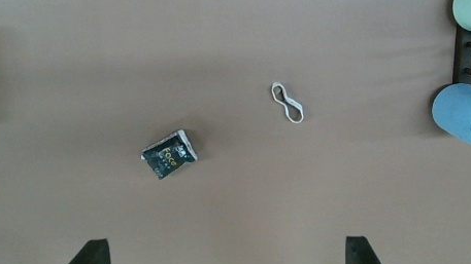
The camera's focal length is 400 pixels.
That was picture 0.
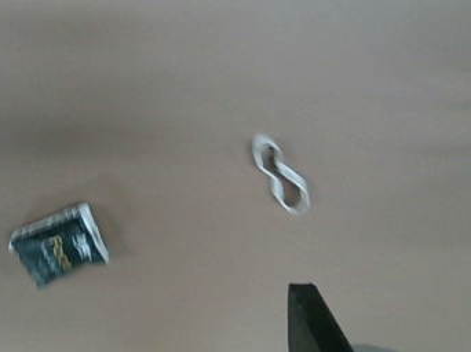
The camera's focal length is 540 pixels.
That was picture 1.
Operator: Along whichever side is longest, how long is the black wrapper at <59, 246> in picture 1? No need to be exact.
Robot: 8 cm
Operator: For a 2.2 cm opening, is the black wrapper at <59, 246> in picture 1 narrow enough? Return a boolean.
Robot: false
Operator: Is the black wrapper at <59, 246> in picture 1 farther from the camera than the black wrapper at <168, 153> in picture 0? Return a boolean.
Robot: false
